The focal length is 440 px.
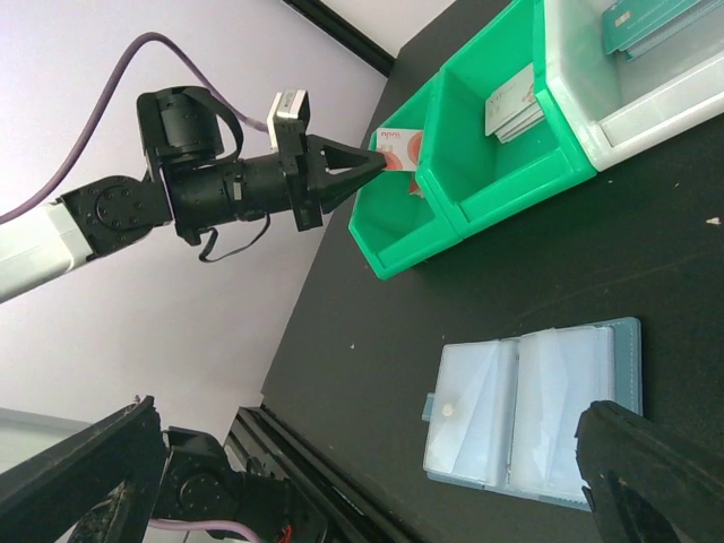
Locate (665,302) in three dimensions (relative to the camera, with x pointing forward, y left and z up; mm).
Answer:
(243, -171, -16)

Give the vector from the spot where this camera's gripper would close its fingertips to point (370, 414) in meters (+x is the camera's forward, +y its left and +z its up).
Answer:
(0.340, -0.010, -0.106)

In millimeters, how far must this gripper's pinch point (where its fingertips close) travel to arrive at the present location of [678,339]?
212

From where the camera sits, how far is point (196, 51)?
0.754m

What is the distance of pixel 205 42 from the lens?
0.761 m

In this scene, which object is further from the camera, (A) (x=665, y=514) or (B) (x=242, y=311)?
(B) (x=242, y=311)

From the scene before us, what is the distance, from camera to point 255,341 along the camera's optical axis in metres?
0.782

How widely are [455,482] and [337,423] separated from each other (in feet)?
0.633

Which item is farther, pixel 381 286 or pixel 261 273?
pixel 261 273

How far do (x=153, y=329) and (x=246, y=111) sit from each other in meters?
0.410

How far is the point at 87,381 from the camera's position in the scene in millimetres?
665

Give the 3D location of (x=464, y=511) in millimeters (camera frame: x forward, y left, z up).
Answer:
(296, -72, -161)

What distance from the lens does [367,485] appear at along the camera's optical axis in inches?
15.56

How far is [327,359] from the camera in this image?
565 mm

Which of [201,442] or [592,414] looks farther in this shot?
[201,442]

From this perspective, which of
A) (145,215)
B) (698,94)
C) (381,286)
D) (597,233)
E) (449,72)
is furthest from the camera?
(381,286)

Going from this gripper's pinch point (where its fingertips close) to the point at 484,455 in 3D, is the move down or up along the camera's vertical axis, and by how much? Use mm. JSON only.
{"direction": "down", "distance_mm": 86}

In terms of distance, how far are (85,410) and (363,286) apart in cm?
47.1

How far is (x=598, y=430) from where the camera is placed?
8.5cm

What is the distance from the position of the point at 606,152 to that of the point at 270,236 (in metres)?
0.612

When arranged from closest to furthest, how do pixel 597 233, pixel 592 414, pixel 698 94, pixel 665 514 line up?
pixel 665 514 < pixel 592 414 < pixel 698 94 < pixel 597 233

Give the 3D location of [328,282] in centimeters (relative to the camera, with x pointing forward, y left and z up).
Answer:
(66.8, 4.3, -1.4)

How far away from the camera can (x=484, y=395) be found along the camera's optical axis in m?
0.307

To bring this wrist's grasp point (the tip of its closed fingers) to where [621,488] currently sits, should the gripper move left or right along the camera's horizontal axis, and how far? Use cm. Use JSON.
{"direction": "right", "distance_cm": 4.6}

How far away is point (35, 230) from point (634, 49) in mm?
480

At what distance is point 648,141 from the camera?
0.260m

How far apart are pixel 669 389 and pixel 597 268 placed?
90 mm
